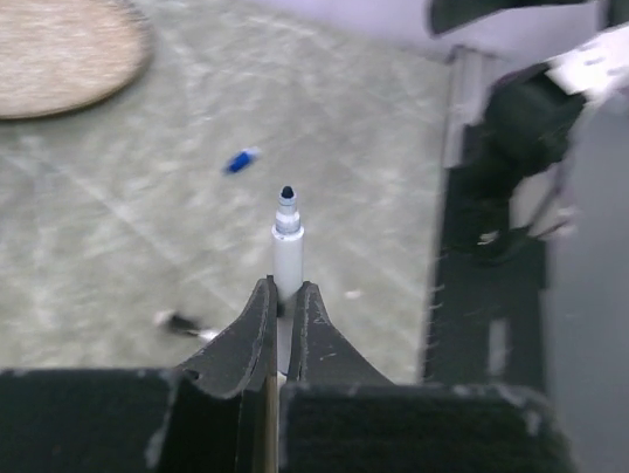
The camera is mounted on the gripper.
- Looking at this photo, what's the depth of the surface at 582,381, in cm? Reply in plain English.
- From the lens, the surface at 582,381 is about 42.3 cm away.
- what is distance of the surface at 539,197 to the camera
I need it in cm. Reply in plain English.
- The depth of the surface at 539,197 is 54.8 cm.
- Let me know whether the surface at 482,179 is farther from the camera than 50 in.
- no
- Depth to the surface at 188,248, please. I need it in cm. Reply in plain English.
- The camera is separated from the surface at 188,248 by 42.9 cm.
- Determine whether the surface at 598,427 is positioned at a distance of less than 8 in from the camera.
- no
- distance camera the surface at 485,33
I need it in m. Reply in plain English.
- The surface at 485,33 lies at roughly 0.690 m from the camera.
